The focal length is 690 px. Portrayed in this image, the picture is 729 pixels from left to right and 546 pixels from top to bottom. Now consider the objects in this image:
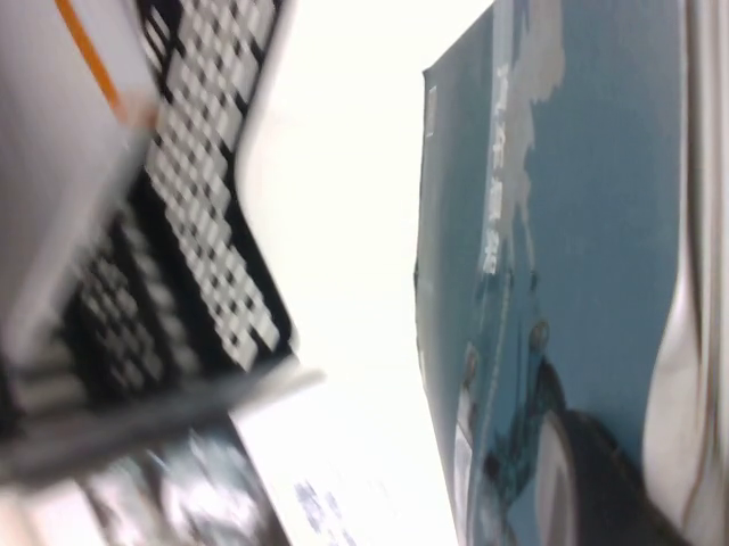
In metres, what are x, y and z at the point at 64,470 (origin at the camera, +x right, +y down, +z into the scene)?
(-0.176, 0.113, 0.414)

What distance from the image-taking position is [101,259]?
0.509m

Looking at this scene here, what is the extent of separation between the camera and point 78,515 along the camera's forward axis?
1.330ft

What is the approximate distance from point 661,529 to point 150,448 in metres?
0.419

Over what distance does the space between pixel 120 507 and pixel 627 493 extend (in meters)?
0.397

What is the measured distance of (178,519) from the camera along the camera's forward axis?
43.4 cm

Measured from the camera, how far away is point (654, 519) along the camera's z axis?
7.8 centimetres

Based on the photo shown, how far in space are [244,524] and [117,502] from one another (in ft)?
0.276

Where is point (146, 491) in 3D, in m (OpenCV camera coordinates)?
(-0.134, 0.132, 0.435)

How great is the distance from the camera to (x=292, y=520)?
486 millimetres

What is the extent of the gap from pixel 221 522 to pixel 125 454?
0.076 m

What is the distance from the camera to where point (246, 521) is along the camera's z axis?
46.1 centimetres

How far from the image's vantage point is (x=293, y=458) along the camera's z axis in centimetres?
51.4

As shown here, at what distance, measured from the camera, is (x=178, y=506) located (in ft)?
1.441

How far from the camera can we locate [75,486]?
1.358 ft

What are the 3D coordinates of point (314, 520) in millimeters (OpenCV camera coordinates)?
(-32, 172, 497)
